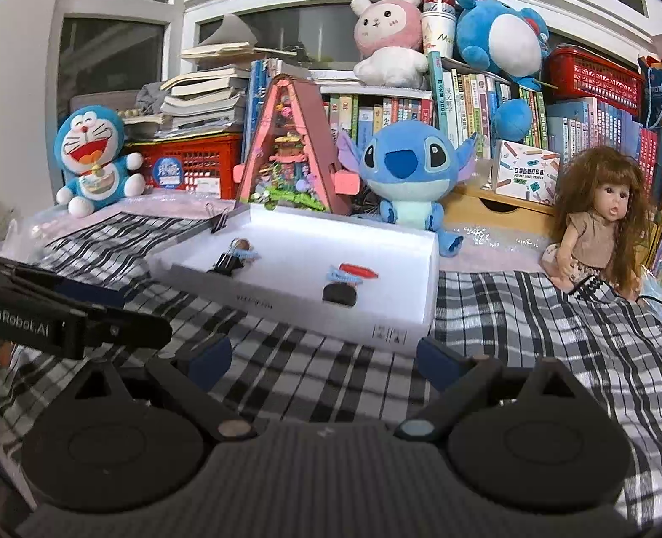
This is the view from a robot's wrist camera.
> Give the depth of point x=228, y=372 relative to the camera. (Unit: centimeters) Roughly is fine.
~22 centimeters
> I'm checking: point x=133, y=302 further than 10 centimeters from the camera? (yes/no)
yes
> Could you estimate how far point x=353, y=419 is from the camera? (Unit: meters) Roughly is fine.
~0.19 meters
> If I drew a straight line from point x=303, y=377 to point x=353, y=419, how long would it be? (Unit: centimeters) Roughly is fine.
~5 centimeters
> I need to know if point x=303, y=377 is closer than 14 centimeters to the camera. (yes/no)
no
